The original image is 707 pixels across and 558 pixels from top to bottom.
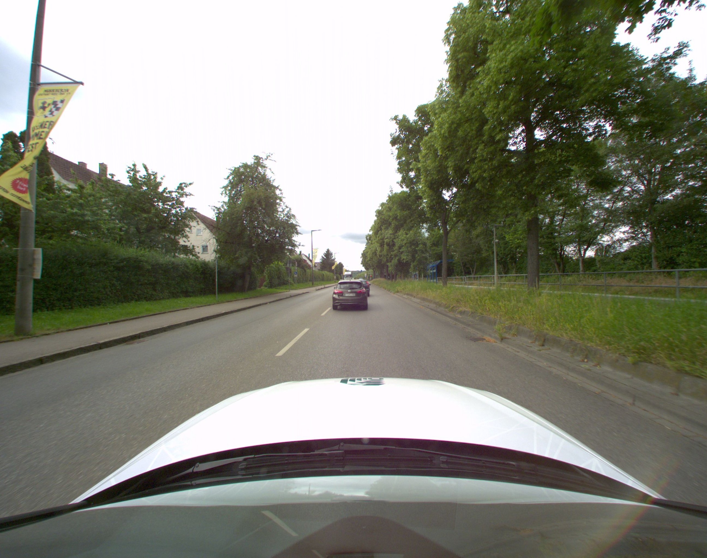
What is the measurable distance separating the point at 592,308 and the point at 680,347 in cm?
208

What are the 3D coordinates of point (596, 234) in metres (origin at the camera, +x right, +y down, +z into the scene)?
(19.81, -3.50, 22.03)

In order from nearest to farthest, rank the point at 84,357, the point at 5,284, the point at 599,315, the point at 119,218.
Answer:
1. the point at 599,315
2. the point at 84,357
3. the point at 5,284
4. the point at 119,218

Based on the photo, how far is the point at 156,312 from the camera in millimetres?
11922

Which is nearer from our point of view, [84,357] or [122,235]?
[84,357]

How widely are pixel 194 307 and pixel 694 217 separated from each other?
30826 mm

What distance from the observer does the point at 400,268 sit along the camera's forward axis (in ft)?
109

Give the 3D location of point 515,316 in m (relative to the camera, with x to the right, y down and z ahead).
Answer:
(3.98, 0.98, 6.72)

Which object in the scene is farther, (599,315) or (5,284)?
(5,284)

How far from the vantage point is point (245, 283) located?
25060mm

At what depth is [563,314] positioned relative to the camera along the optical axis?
17.9ft

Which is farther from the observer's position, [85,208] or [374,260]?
[374,260]

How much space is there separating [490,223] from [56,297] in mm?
40491

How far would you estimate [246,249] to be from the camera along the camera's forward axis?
76.8ft

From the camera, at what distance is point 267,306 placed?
16.4 meters

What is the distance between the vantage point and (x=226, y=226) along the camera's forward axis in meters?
24.0

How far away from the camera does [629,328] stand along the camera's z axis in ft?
13.2

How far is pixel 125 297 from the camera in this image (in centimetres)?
1437

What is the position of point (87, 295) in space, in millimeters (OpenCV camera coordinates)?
(-12652, 825, 12378)

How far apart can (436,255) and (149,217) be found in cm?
5441

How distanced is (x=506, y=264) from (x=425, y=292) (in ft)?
85.6

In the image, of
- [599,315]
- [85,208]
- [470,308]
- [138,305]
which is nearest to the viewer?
[599,315]

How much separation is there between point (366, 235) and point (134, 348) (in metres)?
61.5
